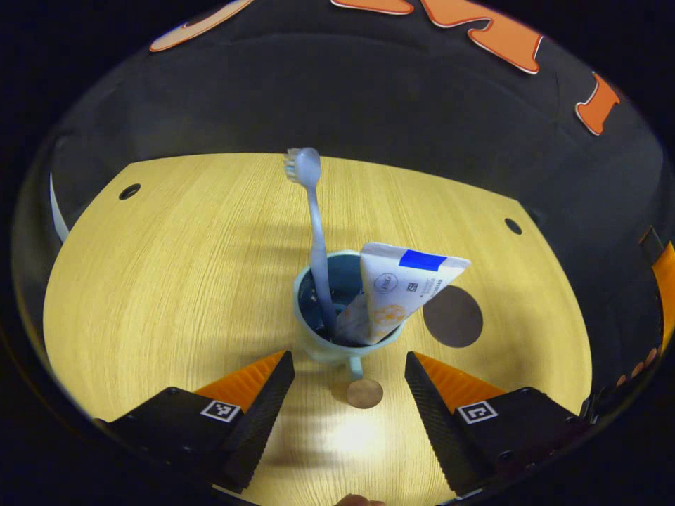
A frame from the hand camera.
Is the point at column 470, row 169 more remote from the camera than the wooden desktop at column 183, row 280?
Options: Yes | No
Yes
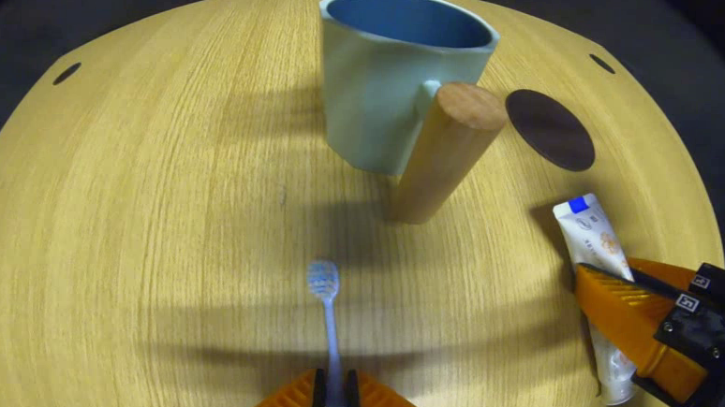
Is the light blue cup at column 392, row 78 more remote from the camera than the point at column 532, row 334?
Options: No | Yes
No
